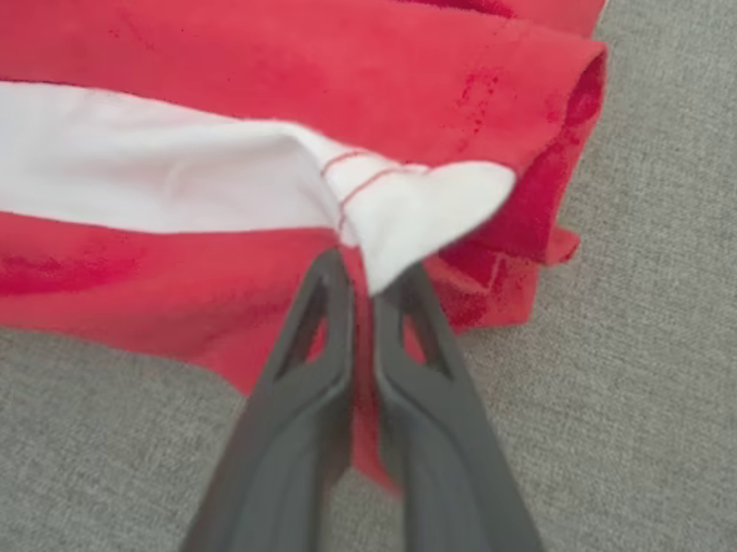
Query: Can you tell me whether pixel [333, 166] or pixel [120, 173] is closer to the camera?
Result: pixel [333, 166]
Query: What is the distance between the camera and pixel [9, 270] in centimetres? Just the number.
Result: 15.3
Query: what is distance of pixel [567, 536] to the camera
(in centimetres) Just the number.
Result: 15.4
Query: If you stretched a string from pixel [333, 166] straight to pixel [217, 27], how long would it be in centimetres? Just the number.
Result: 4.3
